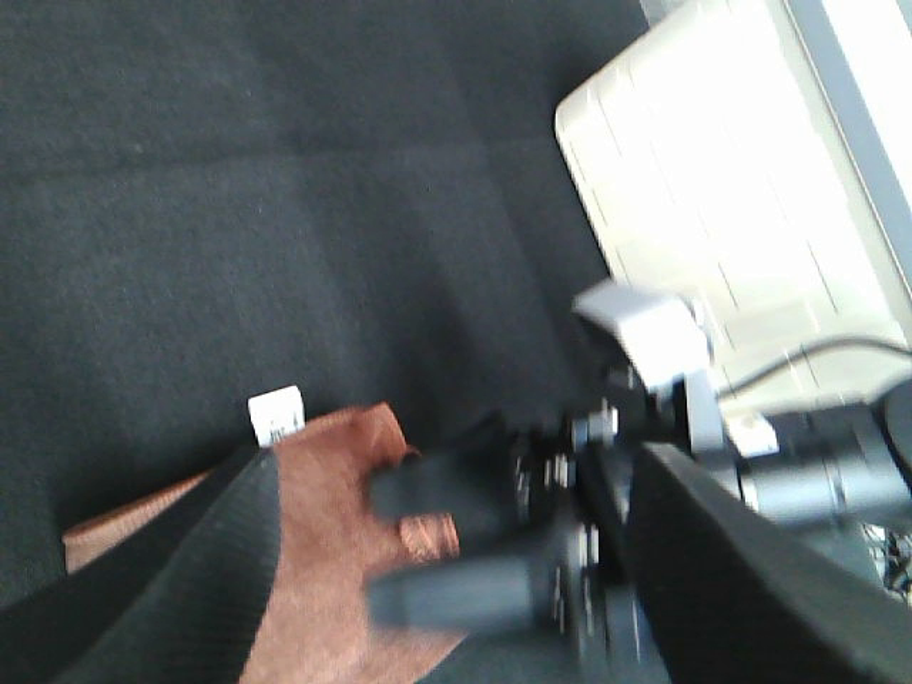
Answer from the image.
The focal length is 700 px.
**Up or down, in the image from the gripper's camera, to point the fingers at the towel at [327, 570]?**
down

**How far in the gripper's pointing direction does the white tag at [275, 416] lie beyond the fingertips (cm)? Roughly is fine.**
20 centimeters

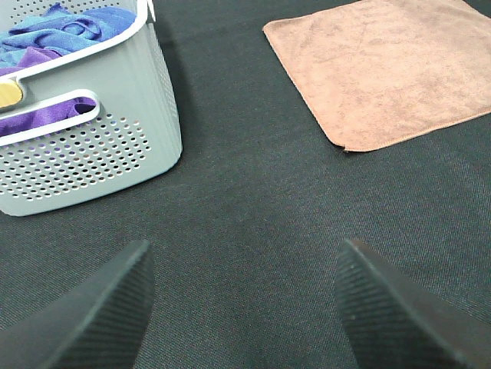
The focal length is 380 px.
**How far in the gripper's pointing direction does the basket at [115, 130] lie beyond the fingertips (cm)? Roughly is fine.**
27 centimeters

